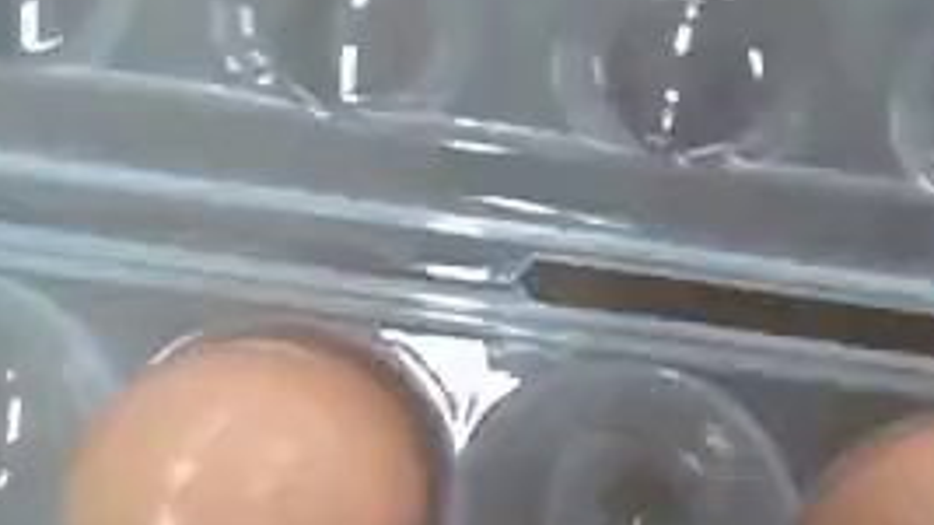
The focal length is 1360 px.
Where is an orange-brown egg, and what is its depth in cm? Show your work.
Pixel: (250, 495)
Edge pixels: (71, 495), (435, 495)
Size in pixels = 435 − 71 = 364 px
Physical size ≈ 4.6 cm
Depth = focal length × physical size / size in pixels = 1360 × 4.6 / 364 = 17.2 cm
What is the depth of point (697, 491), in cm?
19.2
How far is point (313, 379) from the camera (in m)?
0.18
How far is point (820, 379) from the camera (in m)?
0.18
